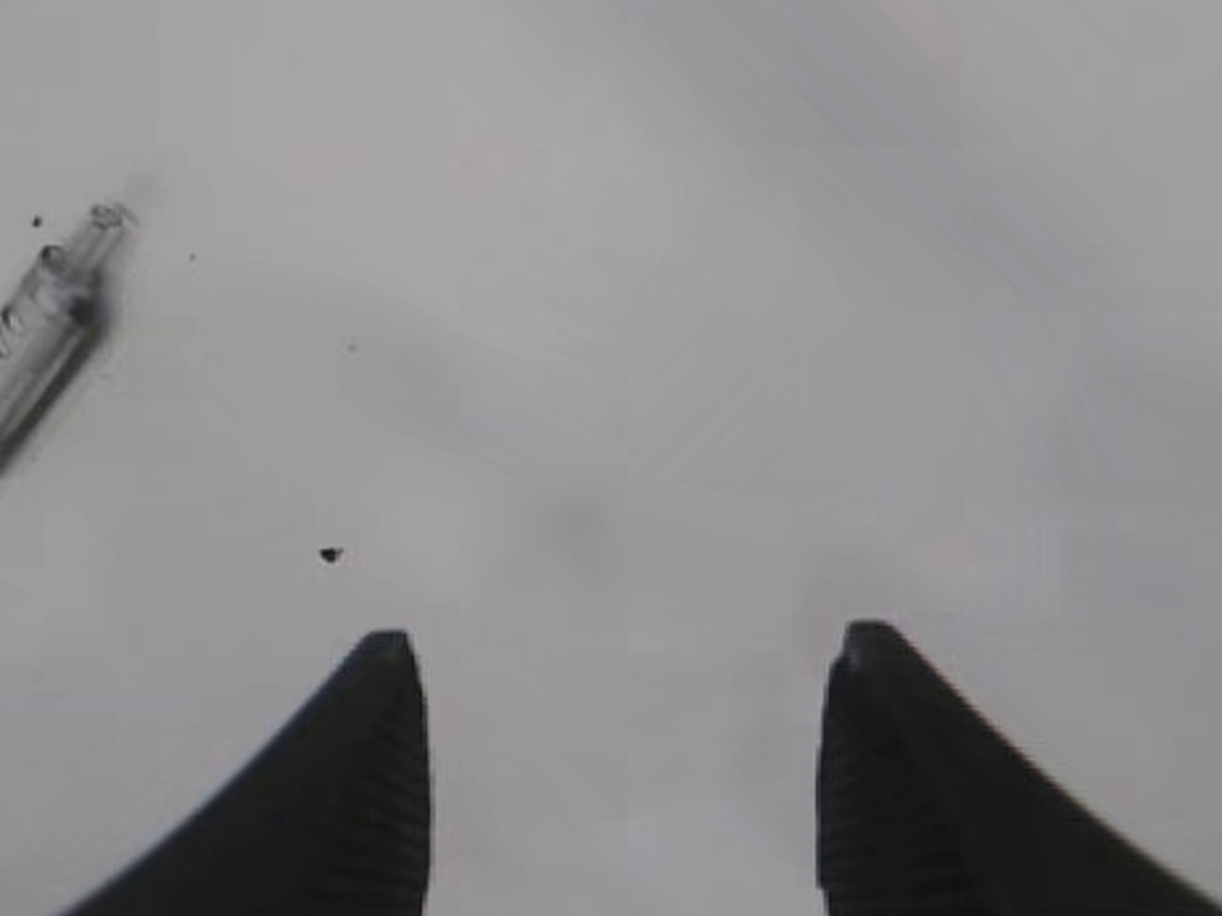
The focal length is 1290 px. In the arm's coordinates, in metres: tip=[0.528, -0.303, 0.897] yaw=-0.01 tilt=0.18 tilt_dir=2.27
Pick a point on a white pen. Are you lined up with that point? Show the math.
White pen: at (32, 349)
Spot straight below the gripper: (676, 366)
Error right in the picture ≈ -0.110 m
Error up in the picture ≈ 0.002 m
Picture right, in the arm's axes = (cos(yaw), sin(yaw)) = (cos(-0.01), sin(-0.01)) = (1.000, -0.010)
Picture up, in the arm's axes = (-sin(yaw), cos(yaw)) = (0.010, 1.000)
Move = error right × picture right + error up × picture up = -0.110 × (1.000, -0.010) + 0.002 × (0.010, 1.000) = (-0.110, 0.003) m
Target = tip + move = (0.528, -0.303) + (-0.110, 0.003) = (0.418, -0.300) m
Distance to move = √((-0.110)² + 0.003²) = 0.110 m
Lined up (within 0.02 m)? 0.110 ≥ 0.02, so no
